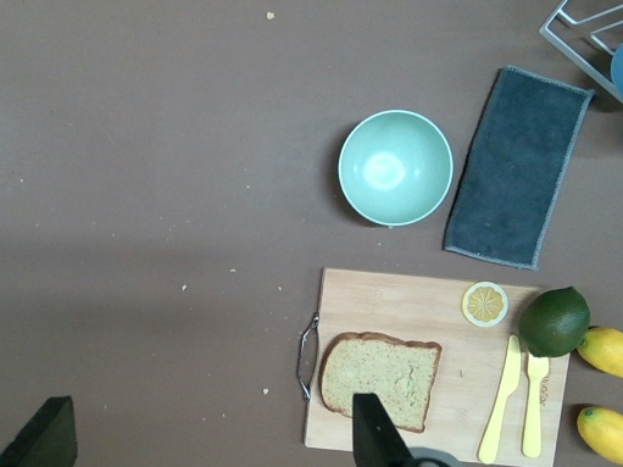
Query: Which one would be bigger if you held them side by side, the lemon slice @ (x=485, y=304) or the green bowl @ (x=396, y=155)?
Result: The green bowl.
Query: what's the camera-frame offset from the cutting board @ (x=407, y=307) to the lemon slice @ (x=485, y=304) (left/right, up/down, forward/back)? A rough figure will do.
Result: 4 inches right, 0 inches up, 0 inches back.
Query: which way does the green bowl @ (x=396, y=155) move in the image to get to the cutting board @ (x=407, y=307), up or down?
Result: Down.
